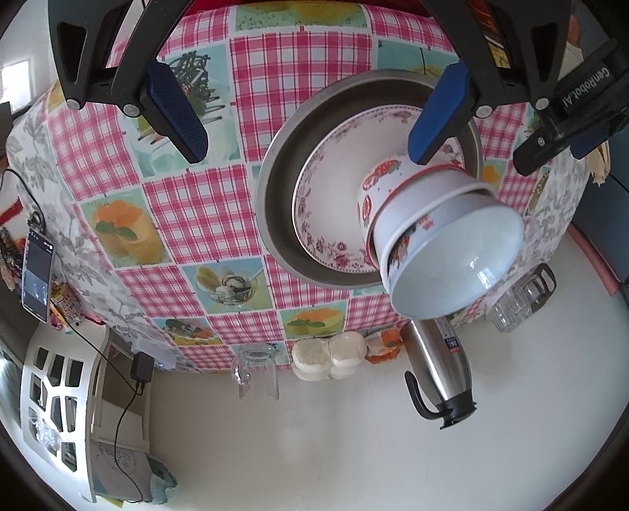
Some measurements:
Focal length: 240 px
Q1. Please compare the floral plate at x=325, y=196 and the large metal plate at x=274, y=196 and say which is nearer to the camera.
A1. large metal plate

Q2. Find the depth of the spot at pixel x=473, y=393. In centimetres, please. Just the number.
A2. 47.0

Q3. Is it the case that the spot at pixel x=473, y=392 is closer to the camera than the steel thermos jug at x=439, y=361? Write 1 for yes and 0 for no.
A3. 0

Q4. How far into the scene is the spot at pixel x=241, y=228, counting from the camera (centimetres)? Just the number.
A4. 27.8

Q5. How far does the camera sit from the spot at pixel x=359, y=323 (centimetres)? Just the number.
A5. 45.4

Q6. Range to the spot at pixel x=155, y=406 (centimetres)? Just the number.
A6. 47.6

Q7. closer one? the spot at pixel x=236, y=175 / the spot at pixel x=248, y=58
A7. spot at pixel x=248, y=58

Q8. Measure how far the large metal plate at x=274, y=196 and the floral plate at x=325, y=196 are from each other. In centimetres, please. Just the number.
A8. 5.5

